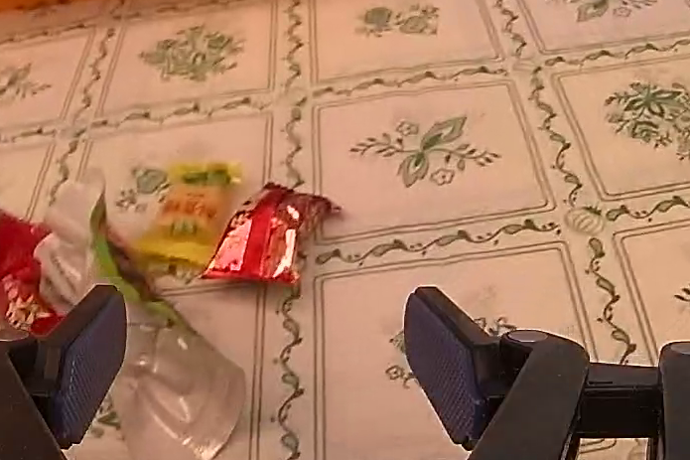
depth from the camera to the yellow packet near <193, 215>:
26.3 cm
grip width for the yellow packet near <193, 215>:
2.6 cm
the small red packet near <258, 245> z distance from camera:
24.4 cm
